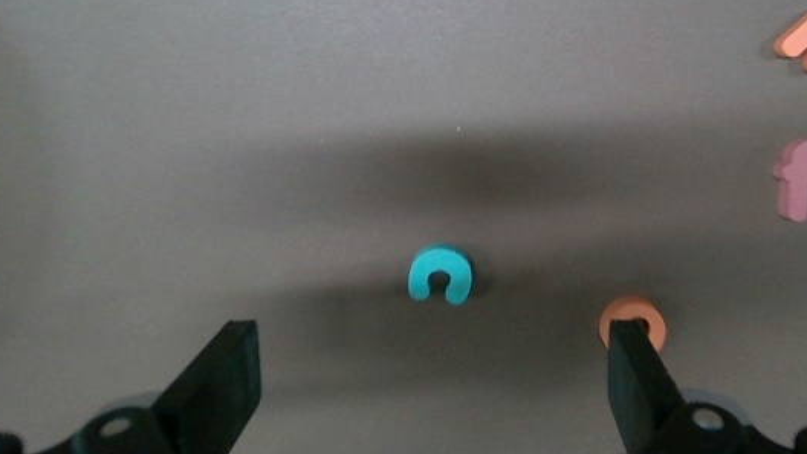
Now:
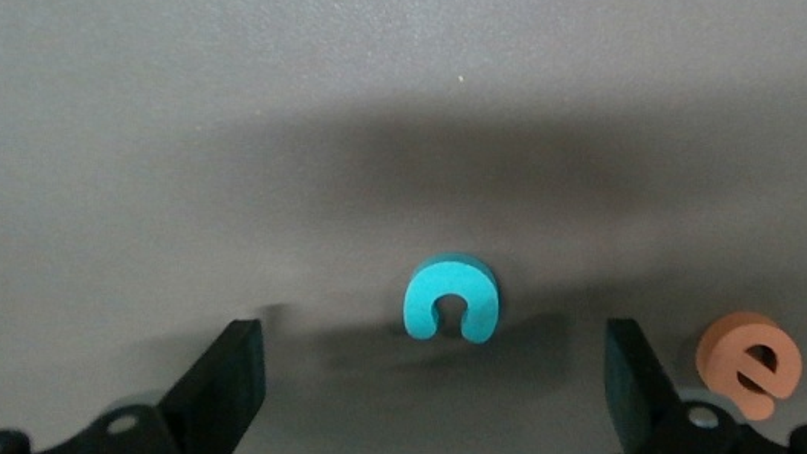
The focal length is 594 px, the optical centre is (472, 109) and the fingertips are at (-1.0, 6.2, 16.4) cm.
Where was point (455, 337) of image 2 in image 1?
[440, 299]
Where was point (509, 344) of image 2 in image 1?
[475, 305]
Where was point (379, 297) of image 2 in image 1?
[390, 270]
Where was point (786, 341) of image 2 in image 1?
[657, 317]
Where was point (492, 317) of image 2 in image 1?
[467, 288]
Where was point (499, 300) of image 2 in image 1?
[472, 277]
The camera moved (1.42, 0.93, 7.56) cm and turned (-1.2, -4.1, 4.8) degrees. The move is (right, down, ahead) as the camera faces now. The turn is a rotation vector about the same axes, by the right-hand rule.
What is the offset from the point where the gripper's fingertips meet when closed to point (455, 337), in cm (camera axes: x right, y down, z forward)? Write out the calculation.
Same point in image 1: (440, 299)
Lens distortion: small
With the camera's turn undone = (440, 299) rotated by (1.2, 4.1, -4.8) degrees = (498, 286)
Parallax in y = 286 − 337 = -51 px
Pixels from centre = 286 − 109 = 177 px
Depth = (focal length × move down − pixels from centre × move ahead) ÷ parallax = (594 × 0.93 − 177 × 7.56) ÷ (-51) = (552.42 − 1338.12) ÷ (-51) = -785.7 ÷ (-51) = 15.4 cm
Right of the camera = (x − centre x) × depth ÷ focal length = (455 − 472) × 15.4 ÷ 594 = -0.4 cm
Down from the camera = (y − centre y) × depth ÷ focal length = (337 − 109) × 15.4 ÷ 594 = 5.9 cm
From the fingertips = (right, down, depth) − fingertips = (-0.4, 5.9, 15.4) − (-1.0, 6.2, 16.4) = (0.6, -0.3, -1.0) cm
Between the fingers? yes
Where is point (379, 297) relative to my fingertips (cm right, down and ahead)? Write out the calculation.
Same point in image 1: (390, 270)
Lens distortion: small
With the camera's turn undone = (390, 270) rotated by (1.2, 4.1, -4.8) degrees = (446, 260)
Parallax in x = 446 − 379 = 67 px
Pixels from centre = 446 − 472 = -26 px
Depth = (focal length × move right − pixels from centre × move ahead) ÷ parallax = (594 × 1.42 − (-26) × 7.56) ÷ 67 = (843.48 − (-196.56)) ÷ 67 = 1040.04 ÷ 67 = 15.5 cm
Right of the camera = (x − centre x) × depth ÷ focal length = (379 − 472) × 15.5 ÷ 594 = -2.4 cm
Down from the camera = (y − centre y) × depth ÷ focal length = (297 − 109) × 15.5 ÷ 594 = 4.9 cm
From the fingertips = (right, down, depth) − fingertips = (-2.4, 4.9, 15.5) − (-1.0, 6.2, 16.4) = (-1.4, -1.3, -0.9) cm
Between the fingers? maybe
